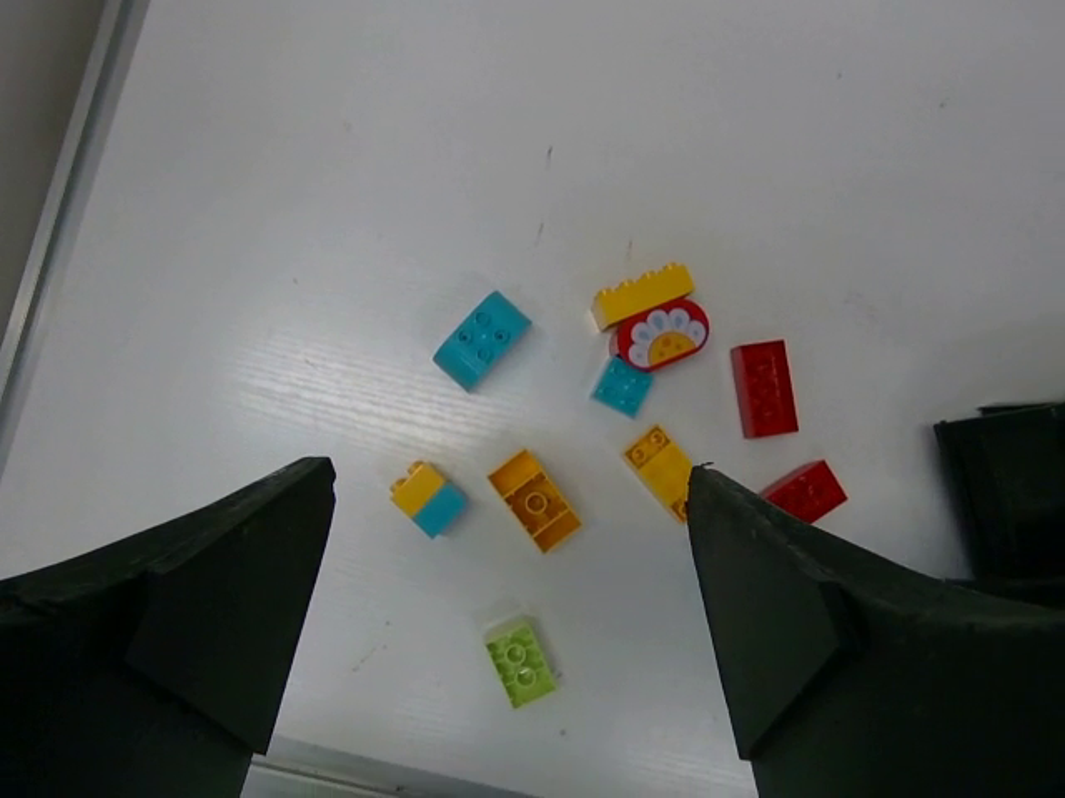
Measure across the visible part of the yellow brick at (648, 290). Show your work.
Real size ≈ 6.8 cm
Edge pixels: (592, 314), (688, 274)
Size in pixels = sqrt((688 - 592)^2 + (314 - 274)^2) = 104 px
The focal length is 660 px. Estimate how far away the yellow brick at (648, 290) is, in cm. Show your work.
Distance = focal length * real size / size in pixels = 660 * 6.8 / 104 = 43.2 cm
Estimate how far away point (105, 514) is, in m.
0.430
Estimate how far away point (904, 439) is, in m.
0.465
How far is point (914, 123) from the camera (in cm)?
48.0
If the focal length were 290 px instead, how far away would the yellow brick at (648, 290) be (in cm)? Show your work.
Distance = focal length * real size / size in pixels = 290 * 6.8 / 104 = 19.0 cm
